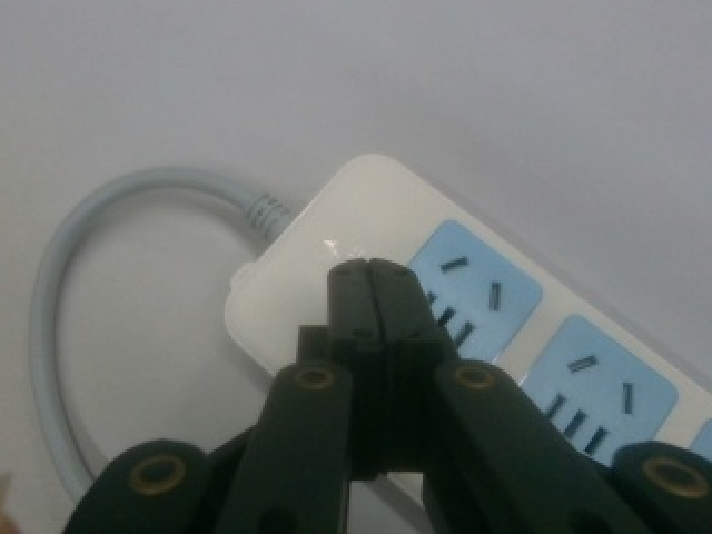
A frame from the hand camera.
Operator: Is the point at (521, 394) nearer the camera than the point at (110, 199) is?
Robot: yes
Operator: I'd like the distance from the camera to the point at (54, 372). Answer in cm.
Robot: 14.9
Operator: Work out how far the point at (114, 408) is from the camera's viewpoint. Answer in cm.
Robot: 15.0
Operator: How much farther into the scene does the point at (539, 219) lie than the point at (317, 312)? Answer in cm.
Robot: 4.3
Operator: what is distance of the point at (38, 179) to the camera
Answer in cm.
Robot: 16.7
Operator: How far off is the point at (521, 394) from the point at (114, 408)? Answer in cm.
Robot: 13.2
